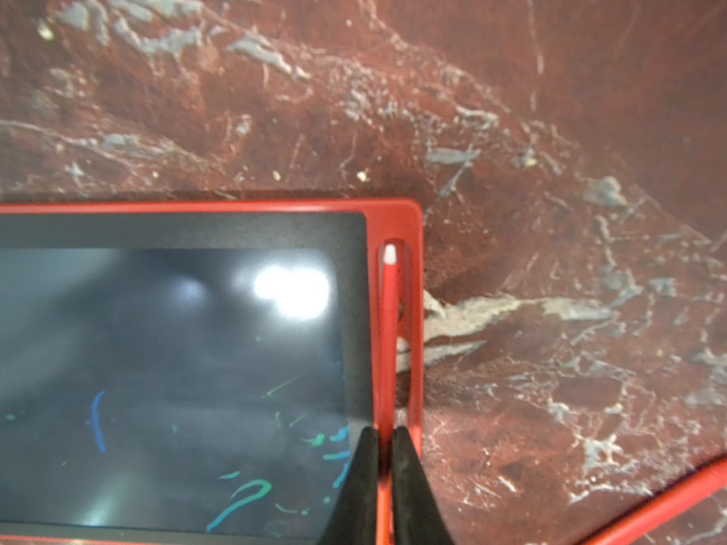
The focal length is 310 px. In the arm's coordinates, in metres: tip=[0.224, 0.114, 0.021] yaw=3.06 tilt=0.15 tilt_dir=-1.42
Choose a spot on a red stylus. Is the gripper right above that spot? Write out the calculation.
Red stylus: at (709, 479)
Spot straight below the gripper: (385, 417)
Gap right in the image ≈ 0.114 m
Gap up in the image ≈ -0.022 m
Image right, in the arm's axes = (cos(yaw), sin(yaw)) = (cos(3.06), sin(3.06)) = (-0.997, 0.082)
Image up, in the arm's axes = (-sin(yaw), cos(yaw)) = (-0.082, -0.997)
Move = gap right * image right + gap up * image up = 0.114 * (-0.997, 0.082) + (-0.022) * (-0.082, -0.997) = (-0.112, 0.031) m
New position = tip + move = (0.224, 0.114) + (-0.112, 0.031) = (0.112, 0.145) m
Distance to move = sqrt((-0.112)^2 + 0.031^2) = 0.116 m
Lined up (within 0.02 m)? 0.116 >= 0.02, so no
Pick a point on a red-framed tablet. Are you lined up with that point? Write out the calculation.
Red-framed tablet: at (391, 216)
Spot straight below the gripper: (385, 417)
Gap right in the image ≈ 0.001 m
Gap up in the image ≈ 0.064 m
Image right, in the arm's axes = (cos(yaw), sin(yaw)) = (cos(3.06), sin(3.06)) = (-0.997, 0.082)
Image up, in the arm's axes = (-sin(yaw), cos(yaw)) = (-0.082, -0.997)
Move = gap right * image right + gap up * image up = 0.001 * (-0.997, 0.082) + 0.064 * (-0.082, -0.997) = (-0.006, -0.064) m
New position = tip + move = (0.224, 0.114) + (-0.006, -0.064) = (0.218, 0.050) m
Distance to move = sqrt((-0.006)^2 + (-0.064)^2) = 0.064 m
Lined up (within 0.02 m)? 0.064 >= 0.02, so no
